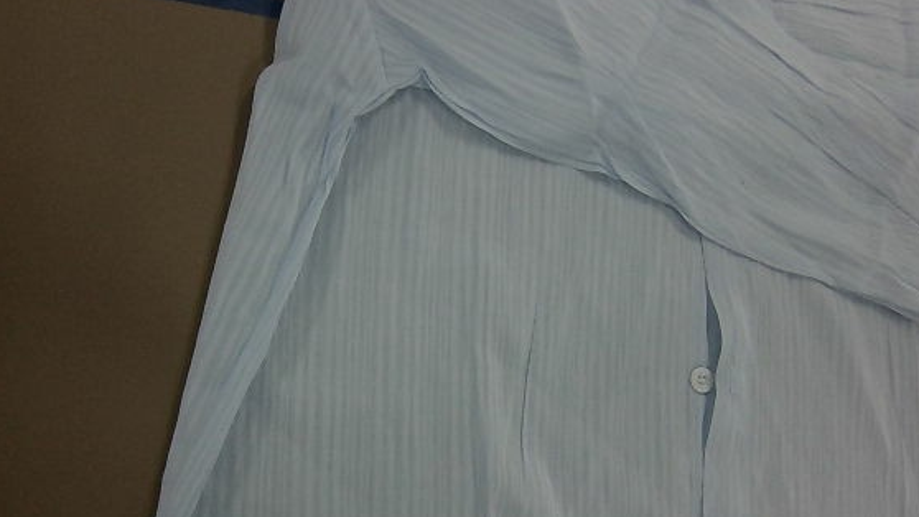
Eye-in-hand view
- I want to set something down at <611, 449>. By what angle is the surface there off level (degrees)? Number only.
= 0
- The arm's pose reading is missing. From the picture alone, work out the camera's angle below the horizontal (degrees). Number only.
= 67
